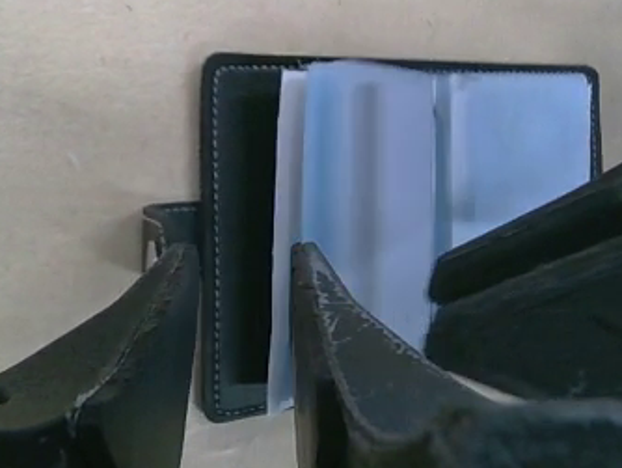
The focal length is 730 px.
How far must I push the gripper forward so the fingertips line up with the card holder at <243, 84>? The card holder at <243, 84> is 66 millimetres ahead.
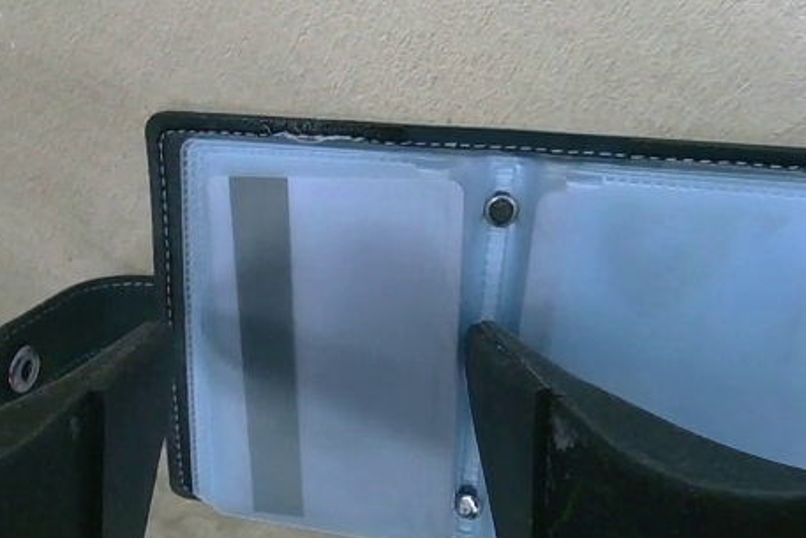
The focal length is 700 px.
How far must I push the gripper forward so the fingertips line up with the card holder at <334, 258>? The card holder at <334, 258> is 13 millimetres ahead.
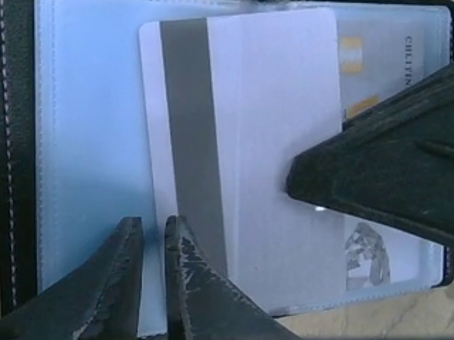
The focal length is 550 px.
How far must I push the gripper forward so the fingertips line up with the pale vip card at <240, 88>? The pale vip card at <240, 88> is 33 millimetres ahead.
